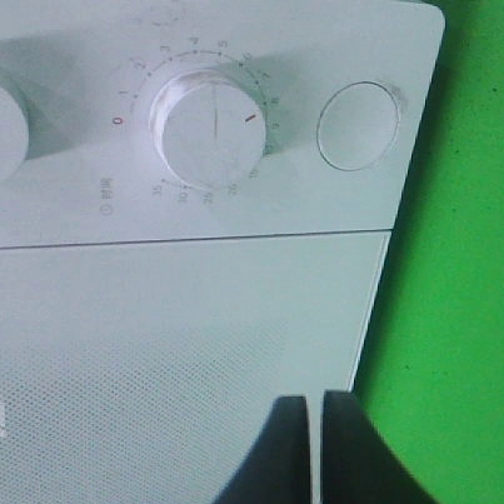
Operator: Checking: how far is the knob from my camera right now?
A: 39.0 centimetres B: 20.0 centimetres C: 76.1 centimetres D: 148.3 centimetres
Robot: B
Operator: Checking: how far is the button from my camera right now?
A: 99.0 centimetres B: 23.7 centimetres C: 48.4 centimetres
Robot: B
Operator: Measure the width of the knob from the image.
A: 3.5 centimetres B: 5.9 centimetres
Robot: A
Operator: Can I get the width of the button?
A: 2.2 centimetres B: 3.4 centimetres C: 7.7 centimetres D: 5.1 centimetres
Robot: B
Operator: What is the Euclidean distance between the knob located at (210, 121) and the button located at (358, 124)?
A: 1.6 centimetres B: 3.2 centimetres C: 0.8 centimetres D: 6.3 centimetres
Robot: D
